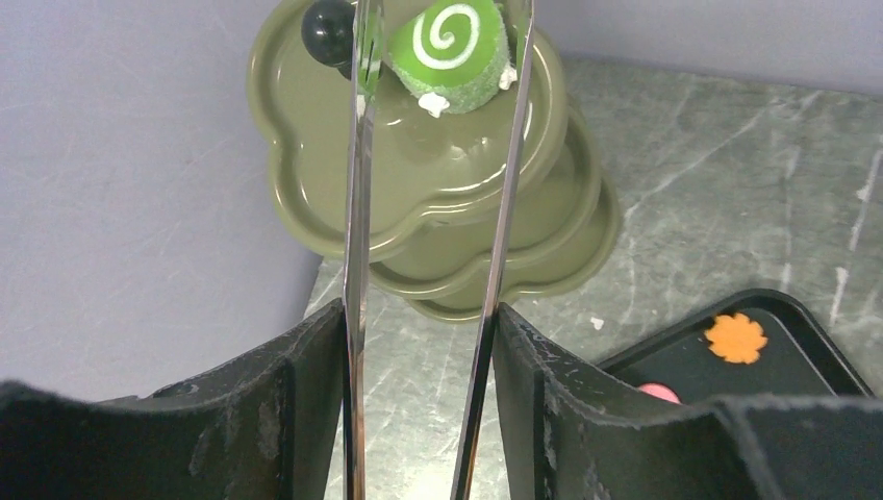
<question>Is the orange cookie near [737, 339] inside 0.61 meters of the manipulator's finger tips? Return a boolean.</question>
<answer>true</answer>
<question>Is the green swirl roll inside 0.07 meters of the manipulator's finger tips? Return a boolean.</question>
<answer>false</answer>
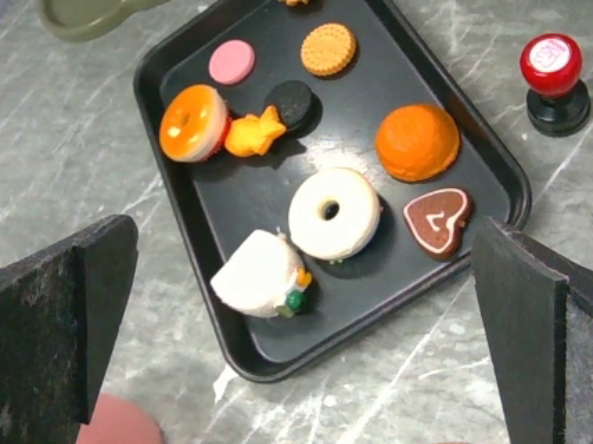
<question>Is the orange cookie near [329, 46] inside 0.7 meters of the manipulator's finger tips? Return a boolean.</question>
<answer>true</answer>
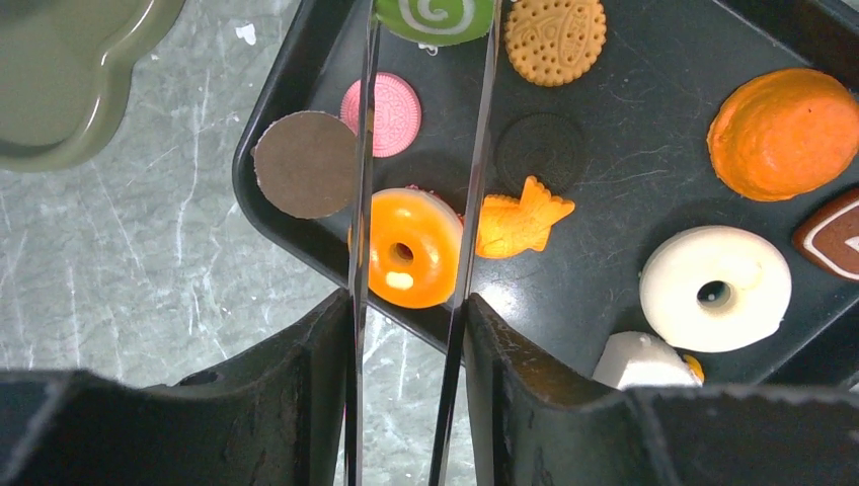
<question>Is the orange cookie near [553, 27] inside 0.07 meters of the manipulator's finger tips? Return a boolean.</question>
<answer>false</answer>
